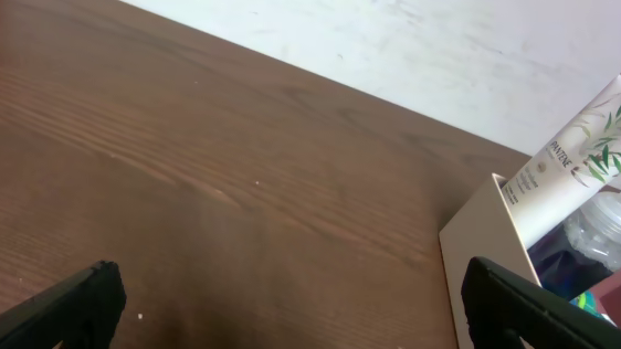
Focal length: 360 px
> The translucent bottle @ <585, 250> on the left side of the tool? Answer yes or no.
no
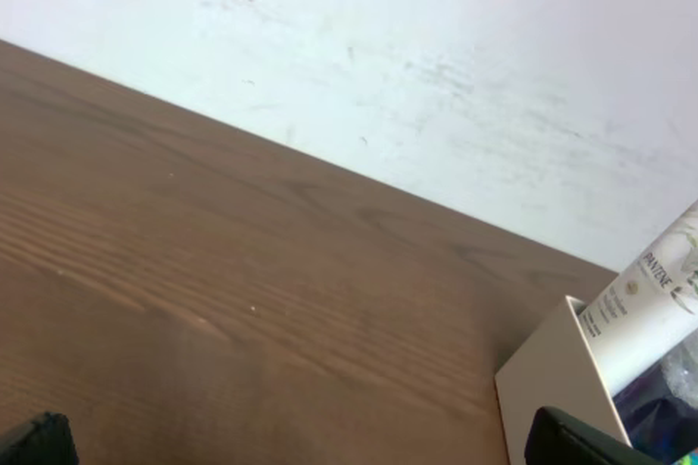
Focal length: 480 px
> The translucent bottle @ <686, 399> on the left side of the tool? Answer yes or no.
no
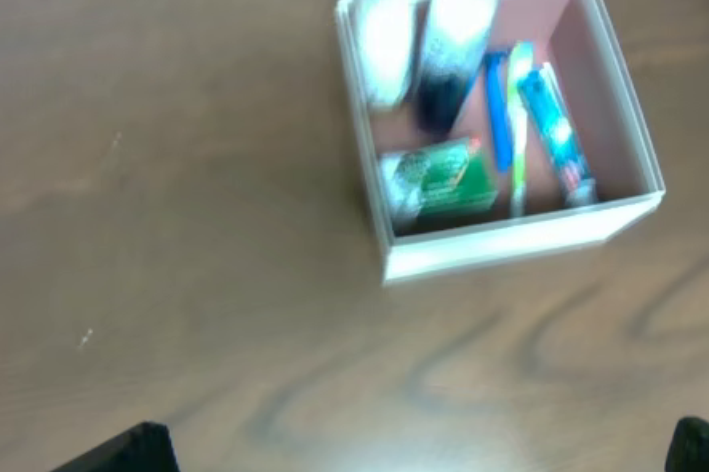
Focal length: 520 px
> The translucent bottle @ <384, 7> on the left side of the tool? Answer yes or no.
yes
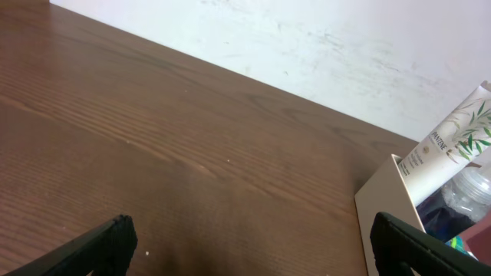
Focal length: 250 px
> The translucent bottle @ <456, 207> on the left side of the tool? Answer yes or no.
no
